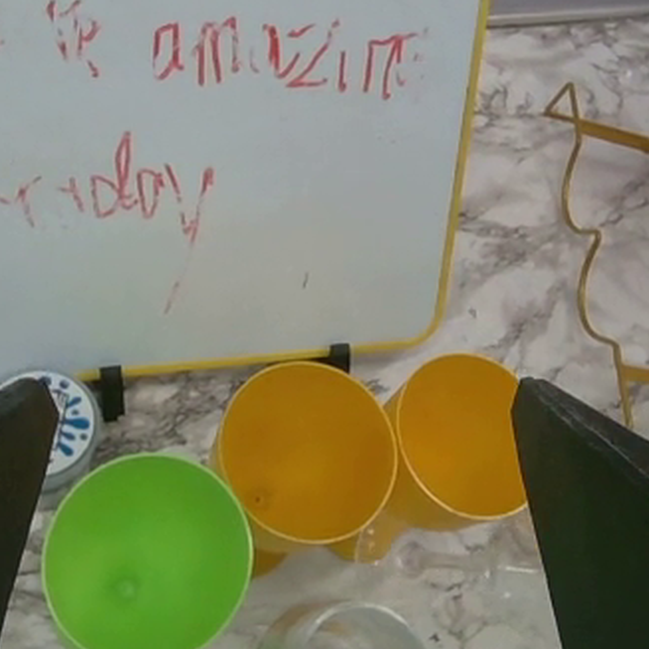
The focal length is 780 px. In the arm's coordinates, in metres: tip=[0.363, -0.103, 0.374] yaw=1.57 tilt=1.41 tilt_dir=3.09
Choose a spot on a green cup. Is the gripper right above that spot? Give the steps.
Green cup: pixel (145, 552)
Where the gripper would land: (134, 613)
Offset right in the image: about 0.003 m
Offset up in the image: about 0.029 m
Image right, in the arm's axes = (cos(yaw), sin(yaw)) = (cos(1.57), sin(1.57)) = (0.001, 1.000)
Image up, in the arm's axes = (-sin(yaw), cos(yaw)) = (-1.000, 0.001)
Move = offset right * image right + offset up * image up = 0.003 * (0.001, 1.000) + 0.029 * (-1.000, 0.001) = (-0.029, 0.003) m
Target = tip + move = (0.363, -0.103) + (-0.029, 0.003) = (0.334, -0.100) m
Distance to move = sqrt((-0.029)^2 + 0.003^2) = 0.029 m
Lined up (within 0.02 m)? 0.029 >= 0.02, so no
